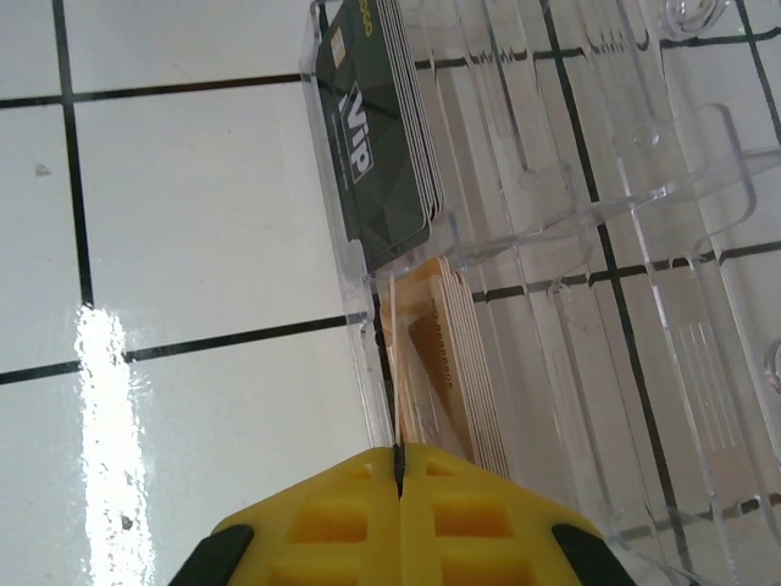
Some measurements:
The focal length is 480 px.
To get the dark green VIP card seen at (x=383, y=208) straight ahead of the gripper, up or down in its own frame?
up
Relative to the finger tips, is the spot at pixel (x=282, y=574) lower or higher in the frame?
lower
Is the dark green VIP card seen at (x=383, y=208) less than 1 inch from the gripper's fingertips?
nope
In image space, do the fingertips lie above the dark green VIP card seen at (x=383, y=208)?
nope
